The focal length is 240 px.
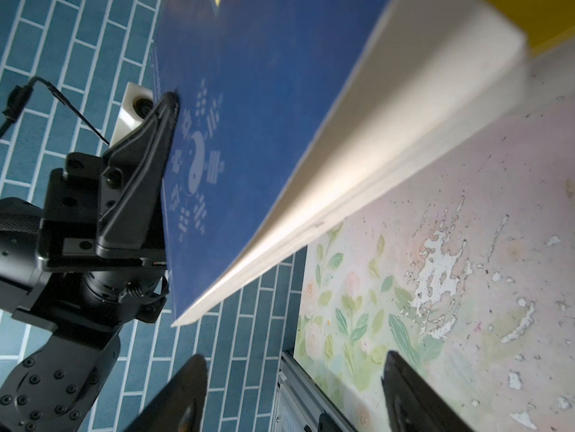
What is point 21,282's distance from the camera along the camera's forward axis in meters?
0.16

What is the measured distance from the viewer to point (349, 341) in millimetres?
376

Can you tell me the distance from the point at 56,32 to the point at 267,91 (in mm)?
672

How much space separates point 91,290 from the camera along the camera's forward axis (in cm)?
18.8

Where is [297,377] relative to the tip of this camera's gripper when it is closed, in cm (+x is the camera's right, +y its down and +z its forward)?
(1.9, 26.0, 40.2)

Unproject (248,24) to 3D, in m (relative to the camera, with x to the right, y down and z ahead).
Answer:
(-0.012, -0.053, 0.074)

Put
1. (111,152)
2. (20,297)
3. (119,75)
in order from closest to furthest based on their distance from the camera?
(111,152)
(20,297)
(119,75)

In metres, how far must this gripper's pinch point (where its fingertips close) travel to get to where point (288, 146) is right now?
0.08

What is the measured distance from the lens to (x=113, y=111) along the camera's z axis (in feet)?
1.65

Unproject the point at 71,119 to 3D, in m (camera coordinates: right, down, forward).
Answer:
(-0.415, -0.172, 0.472)

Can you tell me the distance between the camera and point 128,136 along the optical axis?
13.4 cm

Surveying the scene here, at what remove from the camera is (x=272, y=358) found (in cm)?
57.1

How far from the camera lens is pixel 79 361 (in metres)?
0.18

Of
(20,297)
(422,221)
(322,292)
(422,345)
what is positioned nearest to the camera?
(20,297)

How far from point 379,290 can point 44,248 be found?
347 millimetres

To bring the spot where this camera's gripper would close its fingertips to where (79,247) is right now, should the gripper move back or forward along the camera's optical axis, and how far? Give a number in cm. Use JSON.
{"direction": "forward", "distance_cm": 6.1}

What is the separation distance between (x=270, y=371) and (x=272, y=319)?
0.11 metres

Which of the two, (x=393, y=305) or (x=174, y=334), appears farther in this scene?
(x=174, y=334)

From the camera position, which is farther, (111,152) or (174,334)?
(174,334)

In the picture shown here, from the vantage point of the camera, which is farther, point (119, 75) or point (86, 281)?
point (119, 75)

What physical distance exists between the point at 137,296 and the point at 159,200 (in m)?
0.10

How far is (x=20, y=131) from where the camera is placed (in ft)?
1.45

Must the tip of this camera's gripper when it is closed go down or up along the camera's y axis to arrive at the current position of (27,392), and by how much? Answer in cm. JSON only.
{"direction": "down", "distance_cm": 6.5}

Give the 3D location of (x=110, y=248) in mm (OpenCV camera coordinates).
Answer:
(-110, 19, 151)

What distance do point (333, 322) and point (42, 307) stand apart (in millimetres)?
375

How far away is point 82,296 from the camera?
0.19 meters

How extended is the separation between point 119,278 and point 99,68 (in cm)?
51.3
